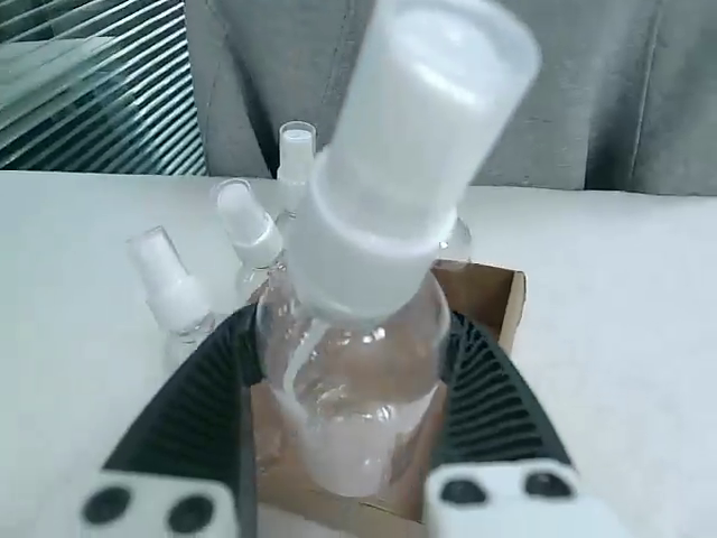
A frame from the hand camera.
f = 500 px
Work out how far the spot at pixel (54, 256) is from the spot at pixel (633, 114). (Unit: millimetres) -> It's about 535 mm.
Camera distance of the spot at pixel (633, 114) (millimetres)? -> Somewhere near 369 mm.
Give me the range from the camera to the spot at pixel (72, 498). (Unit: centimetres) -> Its depth is about 7.1 cm.
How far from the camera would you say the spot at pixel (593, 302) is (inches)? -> It's about 14.8 in away.
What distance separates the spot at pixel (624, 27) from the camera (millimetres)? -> 329 mm from the camera.
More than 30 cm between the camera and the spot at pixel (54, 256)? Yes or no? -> Yes
